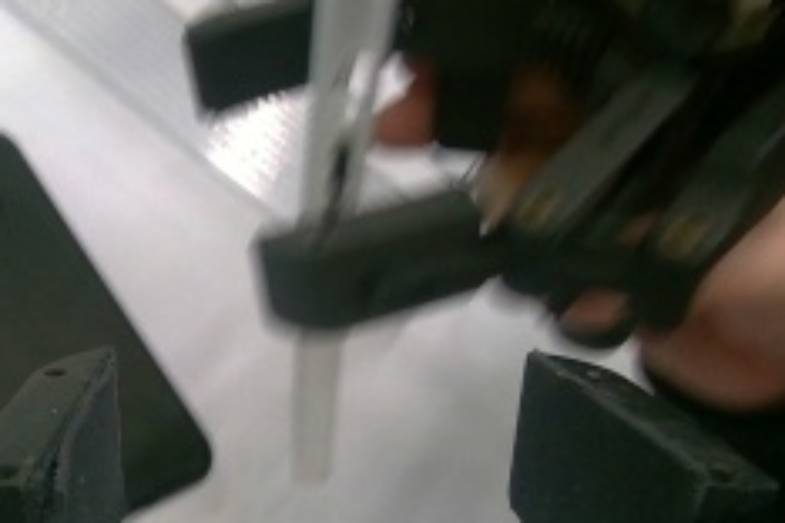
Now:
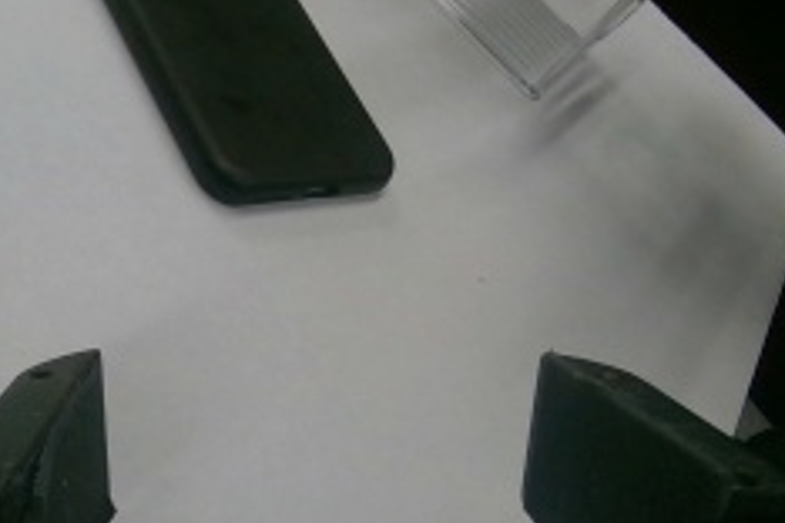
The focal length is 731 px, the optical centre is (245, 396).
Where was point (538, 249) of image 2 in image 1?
[379, 481]
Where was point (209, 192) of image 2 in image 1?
out of view
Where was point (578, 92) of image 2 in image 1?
hidden
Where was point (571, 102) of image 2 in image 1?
hidden
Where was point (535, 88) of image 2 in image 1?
hidden
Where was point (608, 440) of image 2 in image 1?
on the gripper
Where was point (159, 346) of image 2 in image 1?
out of view
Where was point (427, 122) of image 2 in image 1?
[256, 366]
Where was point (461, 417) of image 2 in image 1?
out of view
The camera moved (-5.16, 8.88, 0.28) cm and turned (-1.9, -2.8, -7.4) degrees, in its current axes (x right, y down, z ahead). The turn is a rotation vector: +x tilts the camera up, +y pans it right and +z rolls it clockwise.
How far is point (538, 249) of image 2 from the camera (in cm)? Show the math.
Same point in image 1: (379, 481)
Lens distortion: small
Without the rotation = (379, 481) rotated by (1.9, 2.8, 7.4) degrees = (405, 476)
Shift in y = 476 - 249 = 227 px
Pixels from centre = 476 - 396 = 80 px
Depth = (focal length * move down - pixels from centre * move ahead) / shift = (731 * 8.88 - 80 * 0.28) / 227 = (6491.28 - 22.4) / 227 = 6468.88 / 227 = 28.5 cm
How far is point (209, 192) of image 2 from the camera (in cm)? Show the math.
Same point in image 1: out of view, so can't triangulate
Depth by eye ≈ 21.4 cm
